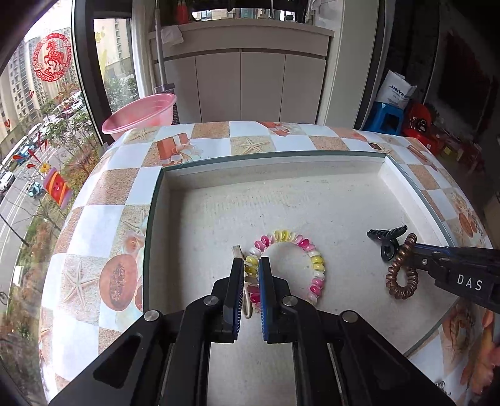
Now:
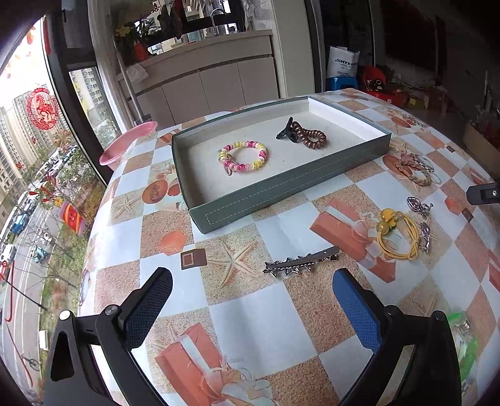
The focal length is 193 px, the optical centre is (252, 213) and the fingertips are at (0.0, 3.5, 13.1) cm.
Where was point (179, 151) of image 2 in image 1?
[168, 197]
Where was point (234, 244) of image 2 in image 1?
out of view
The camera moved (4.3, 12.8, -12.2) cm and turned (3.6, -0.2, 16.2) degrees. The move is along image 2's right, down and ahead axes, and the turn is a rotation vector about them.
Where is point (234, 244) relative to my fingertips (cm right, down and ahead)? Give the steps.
Match in image 1: out of view, so can't triangulate
Depth: about 17.7 cm
Right of the camera = (x - centre x) * depth / focal length = (234 - 252) * 17.7 / 193 = -1.7 cm
Down from the camera = (y - centre y) * depth / focal length = (244 - 213) * 17.7 / 193 = 2.8 cm
From the fingertips = (right, down, depth) - fingertips = (-1.7, 2.8, 17.7) - (0.0, 3.5, 13.1) = (-1.7, -0.7, 4.6) cm
Between the fingers? no
